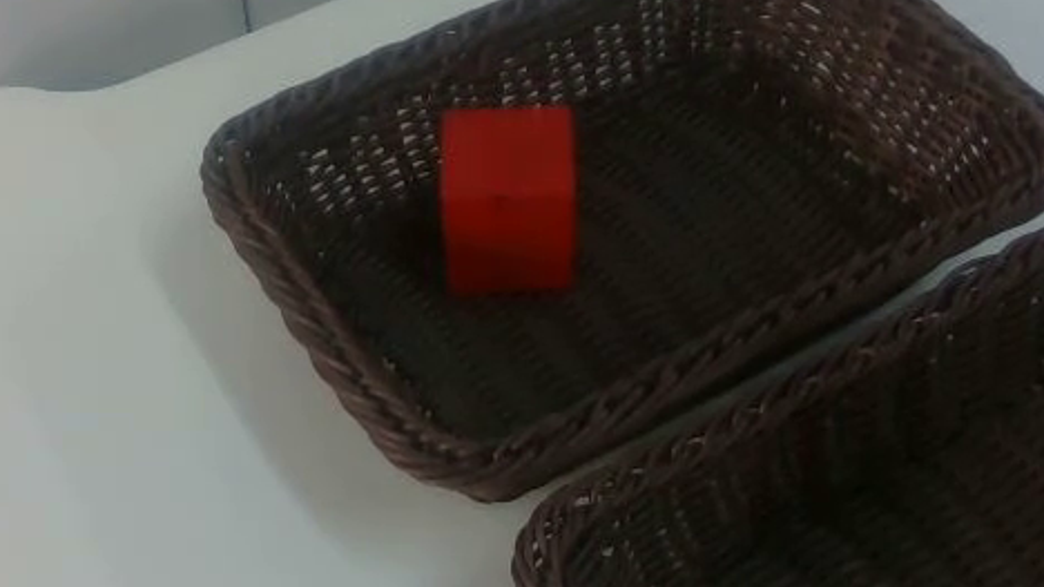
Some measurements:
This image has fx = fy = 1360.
How wide is the red cube at [509, 197] where the fingers would close on it in millimeters? Digits only.
48
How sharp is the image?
Somewhat blurry and soft.
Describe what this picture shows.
A red block is in or just above a dark brown woven basket on a white surface, with part of a second similar basket at the lower right.
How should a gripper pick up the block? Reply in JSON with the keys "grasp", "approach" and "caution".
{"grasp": "close on two opposite flat sides", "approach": "from above", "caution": "avoid catching the woven rim or sides"}
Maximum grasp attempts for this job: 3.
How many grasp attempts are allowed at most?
At most 3 grasp attempts are allowed.
